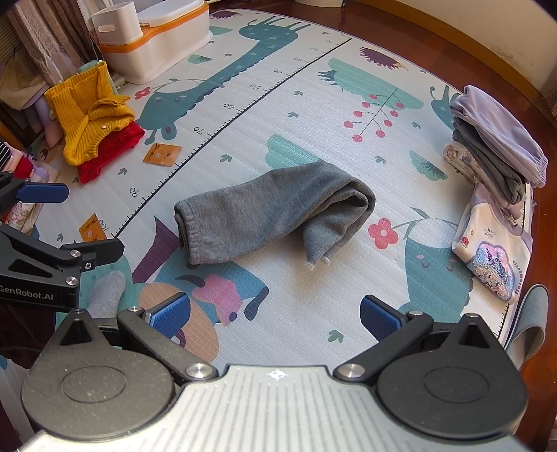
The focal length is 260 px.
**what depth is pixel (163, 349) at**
It's roughly 64 mm from the lens.

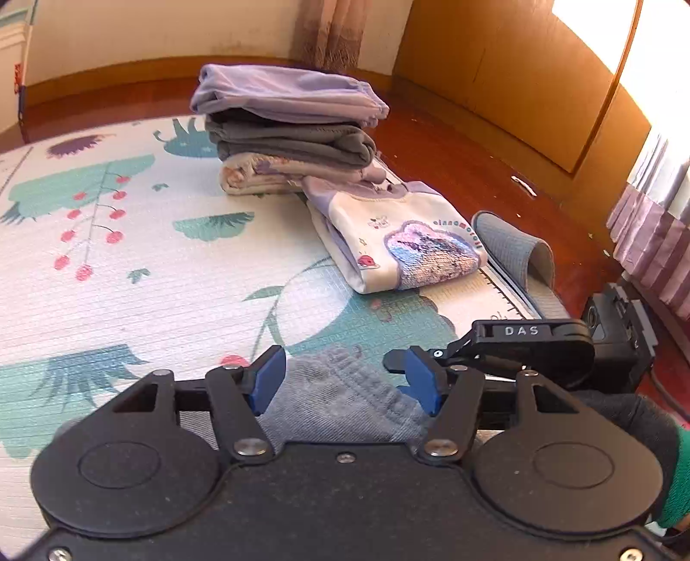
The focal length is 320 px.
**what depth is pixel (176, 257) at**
It's roughly 325 mm from the lens.

